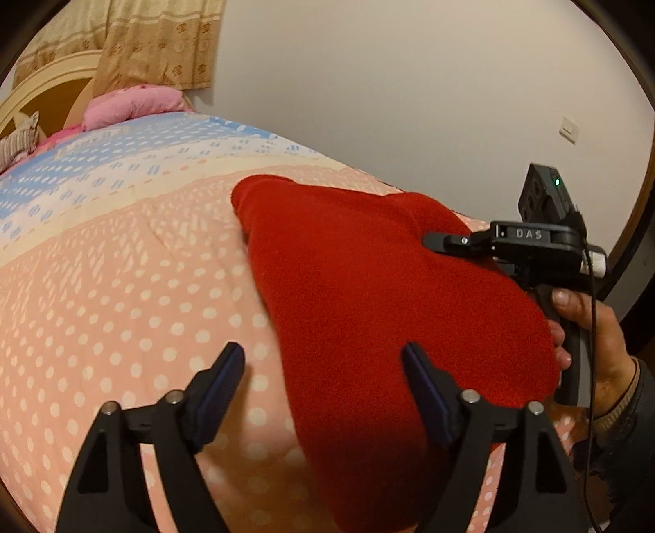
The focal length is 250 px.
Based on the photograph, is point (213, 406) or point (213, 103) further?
point (213, 103)

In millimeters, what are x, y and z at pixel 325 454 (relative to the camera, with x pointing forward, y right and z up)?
(89, 2, -75)

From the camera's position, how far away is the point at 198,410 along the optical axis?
6.7cm

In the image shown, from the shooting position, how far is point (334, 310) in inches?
5.13

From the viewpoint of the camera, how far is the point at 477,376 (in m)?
0.110

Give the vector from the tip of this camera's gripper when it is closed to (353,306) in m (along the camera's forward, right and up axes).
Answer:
(0.001, 0.018, 0.020)

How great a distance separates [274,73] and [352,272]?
5.925ft

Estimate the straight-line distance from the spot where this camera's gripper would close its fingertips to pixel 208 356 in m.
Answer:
0.066

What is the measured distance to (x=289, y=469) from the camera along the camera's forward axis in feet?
0.311

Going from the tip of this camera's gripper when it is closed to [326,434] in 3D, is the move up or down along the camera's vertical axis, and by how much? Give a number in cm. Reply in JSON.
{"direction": "down", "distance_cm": 3.2}

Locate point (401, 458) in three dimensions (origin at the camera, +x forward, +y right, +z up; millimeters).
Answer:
(79, 33, -73)

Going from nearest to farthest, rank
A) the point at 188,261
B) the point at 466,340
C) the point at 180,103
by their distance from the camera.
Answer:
the point at 466,340
the point at 188,261
the point at 180,103

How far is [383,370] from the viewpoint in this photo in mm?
108

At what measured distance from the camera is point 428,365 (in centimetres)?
9.2

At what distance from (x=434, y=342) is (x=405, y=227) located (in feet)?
0.403

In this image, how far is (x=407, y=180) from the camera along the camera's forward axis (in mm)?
1162

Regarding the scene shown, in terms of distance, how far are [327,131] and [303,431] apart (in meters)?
1.524

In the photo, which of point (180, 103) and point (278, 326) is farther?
point (180, 103)

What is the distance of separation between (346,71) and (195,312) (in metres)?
1.465

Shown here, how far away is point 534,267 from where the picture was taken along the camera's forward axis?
0.575 ft

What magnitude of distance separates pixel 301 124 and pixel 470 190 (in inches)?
42.41

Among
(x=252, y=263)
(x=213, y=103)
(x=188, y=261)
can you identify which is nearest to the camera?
(x=252, y=263)

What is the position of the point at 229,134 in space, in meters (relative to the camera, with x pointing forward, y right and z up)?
(0.539, -0.232, 0.374)

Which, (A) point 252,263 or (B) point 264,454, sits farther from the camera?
(A) point 252,263

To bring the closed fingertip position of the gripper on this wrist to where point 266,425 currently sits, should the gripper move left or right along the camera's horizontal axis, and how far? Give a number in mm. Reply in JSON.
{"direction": "left", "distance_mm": 27}

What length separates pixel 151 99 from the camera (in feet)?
2.471

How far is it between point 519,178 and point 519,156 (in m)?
0.104
